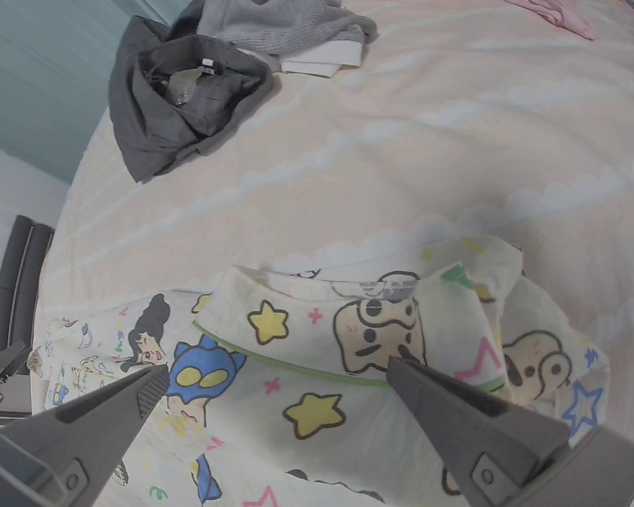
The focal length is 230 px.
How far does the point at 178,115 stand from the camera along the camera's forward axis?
17.3cm

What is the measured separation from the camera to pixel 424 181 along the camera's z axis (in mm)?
128

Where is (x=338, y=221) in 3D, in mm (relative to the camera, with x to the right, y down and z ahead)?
(13, -19, 138)

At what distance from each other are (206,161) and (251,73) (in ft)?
0.344

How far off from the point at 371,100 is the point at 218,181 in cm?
14.3

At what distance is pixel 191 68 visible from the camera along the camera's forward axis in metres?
0.183

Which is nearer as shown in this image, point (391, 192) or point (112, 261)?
point (391, 192)

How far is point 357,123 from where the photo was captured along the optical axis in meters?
0.154

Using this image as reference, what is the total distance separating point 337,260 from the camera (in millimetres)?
131

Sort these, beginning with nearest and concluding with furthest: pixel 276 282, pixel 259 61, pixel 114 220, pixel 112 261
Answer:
pixel 276 282, pixel 259 61, pixel 112 261, pixel 114 220

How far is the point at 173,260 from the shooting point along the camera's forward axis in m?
0.175

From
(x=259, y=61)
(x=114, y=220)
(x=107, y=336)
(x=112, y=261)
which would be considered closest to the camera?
(x=107, y=336)

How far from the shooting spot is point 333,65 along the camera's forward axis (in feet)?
0.582

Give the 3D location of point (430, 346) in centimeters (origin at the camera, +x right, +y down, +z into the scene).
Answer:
(5.0, 3.9, 9.3)

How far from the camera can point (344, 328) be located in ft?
0.365

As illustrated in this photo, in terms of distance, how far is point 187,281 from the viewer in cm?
16.3

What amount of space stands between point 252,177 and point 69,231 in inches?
20.68

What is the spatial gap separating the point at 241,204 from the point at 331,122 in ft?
0.307

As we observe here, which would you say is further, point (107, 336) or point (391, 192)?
point (107, 336)

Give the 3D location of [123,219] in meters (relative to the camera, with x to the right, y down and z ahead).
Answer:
(-0.251, -0.046, 0.235)

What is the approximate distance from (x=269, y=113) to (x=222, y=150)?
0.058 metres

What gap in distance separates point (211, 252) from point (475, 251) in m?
0.167

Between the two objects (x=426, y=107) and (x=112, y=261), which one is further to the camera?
(x=112, y=261)
